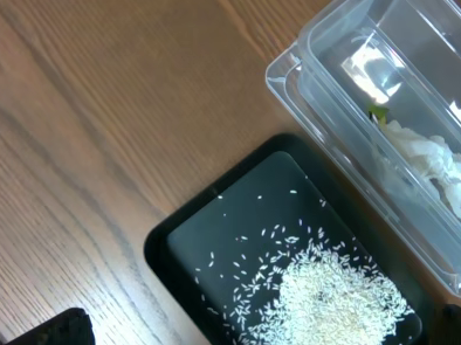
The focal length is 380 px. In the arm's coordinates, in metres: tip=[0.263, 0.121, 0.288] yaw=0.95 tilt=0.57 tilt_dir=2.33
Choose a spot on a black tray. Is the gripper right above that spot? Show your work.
Black tray: pixel (249, 202)
Going straight down, the gripper lands at: (222, 256)
Gap right in the picture ≈ 0.028 m
Gap up in the picture ≈ 0.054 m
Picture right, in the arm's axes = (cos(yaw), sin(yaw)) = (cos(0.95), sin(0.95)) = (0.582, 0.813)
Picture up, in the arm's axes = (-sin(yaw), cos(yaw)) = (-0.813, 0.582)
Move = gap right * picture right + gap up * picture up = 0.028 * (0.582, 0.813) + 0.054 * (-0.813, 0.582) = (-0.028, 0.054) m
New position = tip + move = (0.263, 0.121) + (-0.028, 0.054) = (0.235, 0.175) m
Distance to move = sqrt((-0.028)^2 + 0.054^2) = 0.061 m
Lined up (within 0.02 m)? 0.061 >= 0.02, so no
